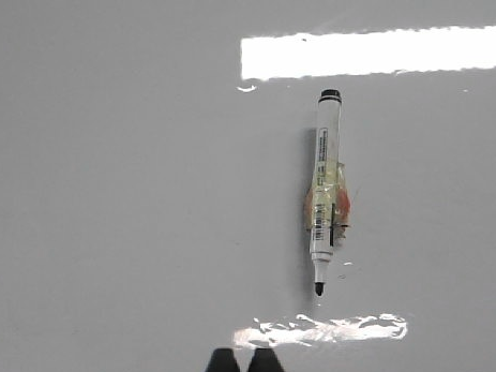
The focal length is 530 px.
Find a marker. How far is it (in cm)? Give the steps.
Position in the image: (325, 177)
Edges: (317, 293), (331, 89)
Span in pixels = √((331 - 317)² + (293 - 89)²) = 204 px
Actual span ≈ 13.4 cm
Distance = focal length · actual span / span in pixels = 530 · 13.4 / 204 = 34.8 cm
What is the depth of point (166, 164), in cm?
35.6
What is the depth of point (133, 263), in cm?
33.7
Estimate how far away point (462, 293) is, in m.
0.349
